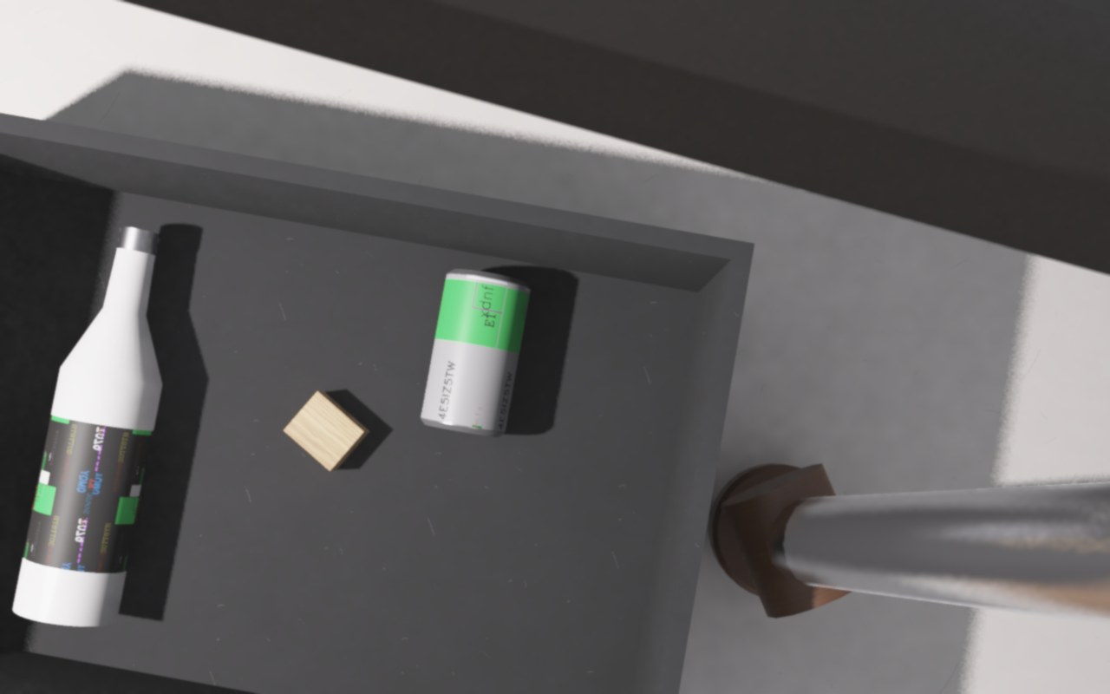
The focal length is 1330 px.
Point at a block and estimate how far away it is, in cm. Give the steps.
Pixel: (326, 430)
Edge pixels: (302, 409), (350, 452)
Size in pixels = √((350 − 302)² + (452 − 409)²) = 64 px
True size ≈ 5.0 cm
Distance from the camera = focal length × true size / size in pixels = 1330 × 5.0 / 64 = 103.9 cm
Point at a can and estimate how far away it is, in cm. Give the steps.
Pixel: (475, 352)
Edge pixels: (461, 431), (490, 273)
Size in pixels = √((490 − 461)² + (431 − 273)²) = 161 px
True size ≈ 12.1 cm
Distance from the camera = focal length × true size / size in pixels = 1330 × 12.1 / 161 = 100.0 cm
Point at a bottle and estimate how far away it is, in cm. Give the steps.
Pixel: (95, 455)
Edge pixels: (63, 623), (140, 229)
Size in pixels = √((140 − 63)² + (623 − 229)²) = 401 px
True size ≈ 30.1 cm
Distance from the camera = focal length × true size / size in pixels = 1330 × 30.1 / 401 = 99.8 cm
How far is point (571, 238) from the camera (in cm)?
88.7
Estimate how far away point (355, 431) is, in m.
1.04
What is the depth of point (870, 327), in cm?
106.8
